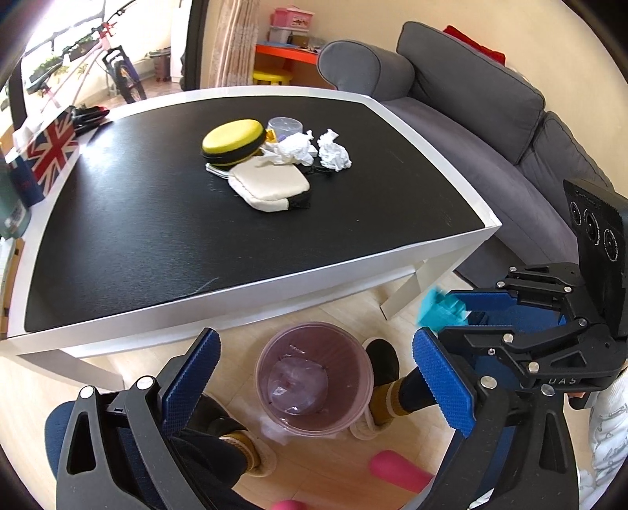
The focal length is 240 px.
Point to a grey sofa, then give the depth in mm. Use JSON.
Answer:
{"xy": [471, 98], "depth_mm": 731}

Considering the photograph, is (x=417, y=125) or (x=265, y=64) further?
(x=265, y=64)

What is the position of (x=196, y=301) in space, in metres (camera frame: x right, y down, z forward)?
(-0.095, 0.028, 0.172)

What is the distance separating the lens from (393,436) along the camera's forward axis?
510mm

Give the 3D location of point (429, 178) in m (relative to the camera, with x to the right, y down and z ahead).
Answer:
(0.190, -0.149, 0.359)

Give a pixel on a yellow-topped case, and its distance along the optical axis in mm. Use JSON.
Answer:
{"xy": [232, 141], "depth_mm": 218}

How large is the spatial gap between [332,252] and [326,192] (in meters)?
0.085

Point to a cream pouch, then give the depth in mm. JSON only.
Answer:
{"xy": [271, 188], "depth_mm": 225}

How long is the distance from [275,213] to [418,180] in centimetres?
24.6

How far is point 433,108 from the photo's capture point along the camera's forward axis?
87.9 centimetres

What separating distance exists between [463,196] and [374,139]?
0.194 meters

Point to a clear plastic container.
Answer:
[298,387]

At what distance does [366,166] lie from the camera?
0.325 metres

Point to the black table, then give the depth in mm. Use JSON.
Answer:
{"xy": [157, 235], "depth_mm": 187}

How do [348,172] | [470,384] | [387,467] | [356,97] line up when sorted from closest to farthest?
1. [470,384]
2. [348,172]
3. [387,467]
4. [356,97]

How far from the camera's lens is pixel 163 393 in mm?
60

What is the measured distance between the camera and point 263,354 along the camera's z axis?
0.379m

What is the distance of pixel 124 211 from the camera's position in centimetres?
19.2

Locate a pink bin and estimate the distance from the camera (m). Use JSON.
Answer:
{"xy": [262, 377], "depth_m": 0.392}

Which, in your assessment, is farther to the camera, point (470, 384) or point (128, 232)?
point (128, 232)

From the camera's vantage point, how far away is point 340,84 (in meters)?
0.620

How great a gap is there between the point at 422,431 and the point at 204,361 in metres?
0.710

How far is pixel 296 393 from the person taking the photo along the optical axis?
528 mm
